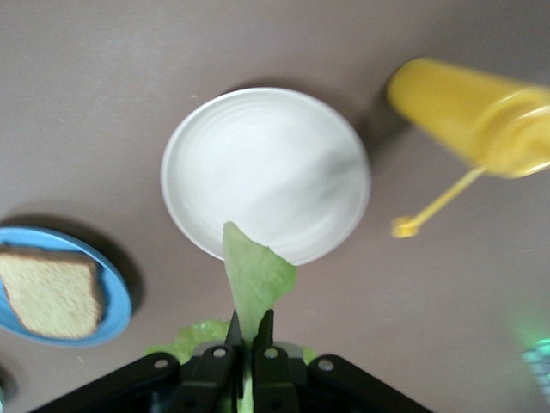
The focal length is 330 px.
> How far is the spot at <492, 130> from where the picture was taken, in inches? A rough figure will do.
7 inches.
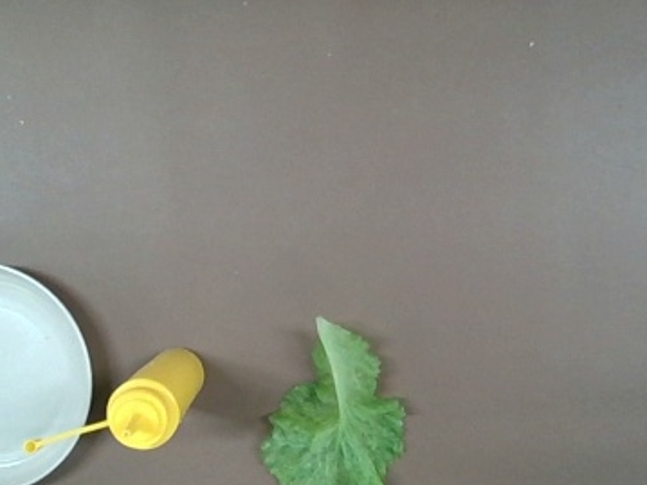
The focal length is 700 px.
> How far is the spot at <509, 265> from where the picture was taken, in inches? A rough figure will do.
23 inches.
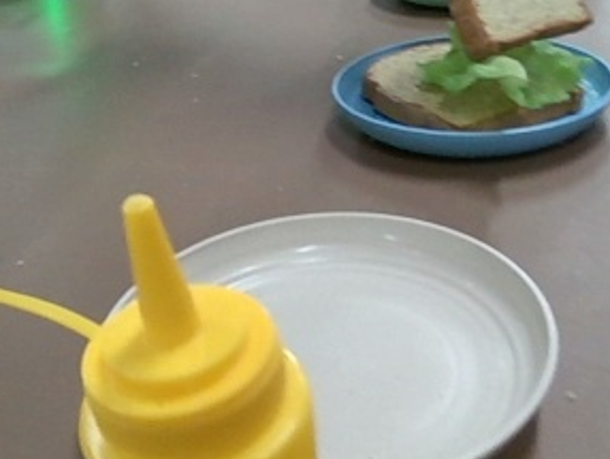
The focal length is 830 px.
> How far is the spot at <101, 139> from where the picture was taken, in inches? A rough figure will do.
25 inches.
